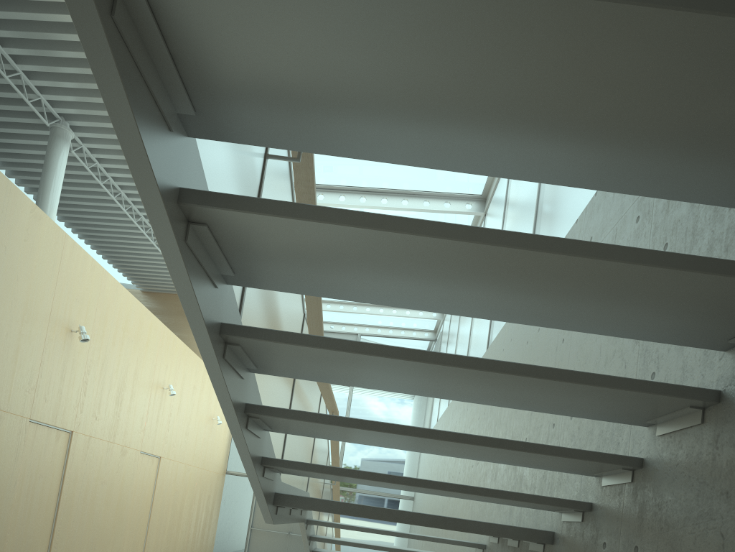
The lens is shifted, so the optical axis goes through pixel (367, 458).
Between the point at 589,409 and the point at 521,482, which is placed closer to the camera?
the point at 589,409

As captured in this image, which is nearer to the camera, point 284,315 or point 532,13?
point 532,13

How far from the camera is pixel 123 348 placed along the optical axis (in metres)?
8.42

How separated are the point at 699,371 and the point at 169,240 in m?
1.64

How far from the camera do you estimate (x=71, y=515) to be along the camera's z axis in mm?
7634

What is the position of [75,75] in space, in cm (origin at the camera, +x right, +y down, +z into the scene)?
(-285, -373, 595)

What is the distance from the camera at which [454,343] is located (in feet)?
34.5

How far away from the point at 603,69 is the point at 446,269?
57cm

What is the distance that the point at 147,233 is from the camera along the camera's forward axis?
9.63 metres

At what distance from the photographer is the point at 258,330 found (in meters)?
1.84

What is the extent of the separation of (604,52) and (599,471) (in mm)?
1822

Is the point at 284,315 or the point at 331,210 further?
the point at 284,315

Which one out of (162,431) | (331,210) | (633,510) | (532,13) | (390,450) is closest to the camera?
(532,13)

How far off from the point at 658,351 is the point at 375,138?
1.49 m

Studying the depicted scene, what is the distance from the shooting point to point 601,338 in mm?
2944

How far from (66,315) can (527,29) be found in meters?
7.01

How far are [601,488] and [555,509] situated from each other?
0.35 metres

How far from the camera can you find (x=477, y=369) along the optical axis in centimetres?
183

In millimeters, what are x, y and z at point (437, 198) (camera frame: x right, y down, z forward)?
(995, -3704, 8674)

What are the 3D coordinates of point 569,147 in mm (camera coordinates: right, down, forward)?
(409, -630, 1236)

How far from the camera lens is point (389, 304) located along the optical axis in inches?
72.0

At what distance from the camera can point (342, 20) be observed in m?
1.00

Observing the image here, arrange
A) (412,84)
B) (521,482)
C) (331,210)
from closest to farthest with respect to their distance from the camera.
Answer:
(412,84) → (331,210) → (521,482)
